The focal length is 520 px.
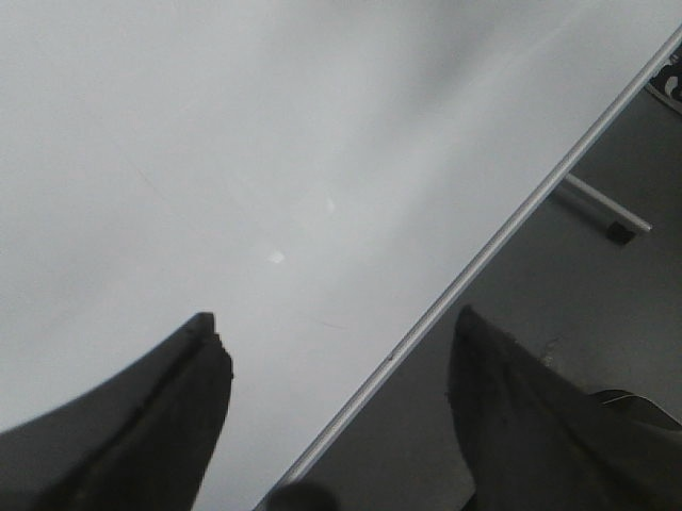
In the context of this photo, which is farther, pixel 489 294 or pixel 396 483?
pixel 489 294

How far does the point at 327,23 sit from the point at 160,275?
0.175 metres

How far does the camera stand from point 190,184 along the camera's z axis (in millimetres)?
289

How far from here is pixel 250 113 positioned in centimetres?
29.8

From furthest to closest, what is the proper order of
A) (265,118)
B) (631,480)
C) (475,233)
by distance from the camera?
(475,233), (265,118), (631,480)

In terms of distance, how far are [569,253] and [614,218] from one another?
119 mm

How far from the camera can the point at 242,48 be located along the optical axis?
0.284m

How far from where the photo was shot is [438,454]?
1.047 meters

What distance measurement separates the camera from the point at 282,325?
35.8cm

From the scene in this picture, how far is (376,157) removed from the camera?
362mm

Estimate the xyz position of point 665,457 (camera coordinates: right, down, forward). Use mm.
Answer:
(42, 29, 68)

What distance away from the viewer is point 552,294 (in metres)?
1.157

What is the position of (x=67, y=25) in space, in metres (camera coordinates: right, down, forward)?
(-0.122, -0.092, 0.234)

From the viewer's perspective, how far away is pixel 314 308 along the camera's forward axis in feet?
1.214

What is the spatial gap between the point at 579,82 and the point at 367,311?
28.3 centimetres

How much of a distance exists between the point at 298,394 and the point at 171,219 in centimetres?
17.1

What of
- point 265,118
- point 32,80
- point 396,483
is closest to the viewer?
point 32,80

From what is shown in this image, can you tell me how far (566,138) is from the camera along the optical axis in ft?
1.591

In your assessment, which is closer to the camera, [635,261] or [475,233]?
[475,233]

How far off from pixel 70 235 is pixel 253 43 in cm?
13.8

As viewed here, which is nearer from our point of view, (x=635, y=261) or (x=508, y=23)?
(x=508, y=23)

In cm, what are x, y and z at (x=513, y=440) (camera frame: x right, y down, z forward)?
(2.9, 3.5, 8.9)

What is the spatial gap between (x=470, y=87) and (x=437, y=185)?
0.253 feet
